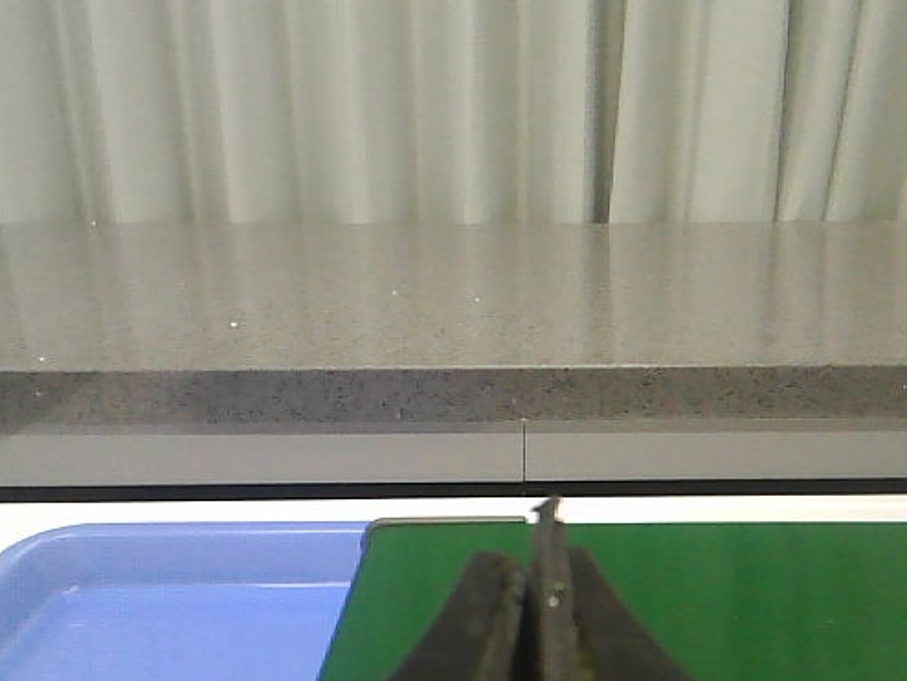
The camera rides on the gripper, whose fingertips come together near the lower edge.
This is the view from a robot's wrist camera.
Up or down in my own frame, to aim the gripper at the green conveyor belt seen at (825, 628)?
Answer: Down
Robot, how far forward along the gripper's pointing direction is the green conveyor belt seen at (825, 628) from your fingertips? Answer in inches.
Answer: About 8.0 inches
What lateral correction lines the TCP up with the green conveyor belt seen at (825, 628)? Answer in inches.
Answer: Right by 4.7 inches
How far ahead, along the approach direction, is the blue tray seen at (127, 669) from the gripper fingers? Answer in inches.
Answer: About 10.7 inches
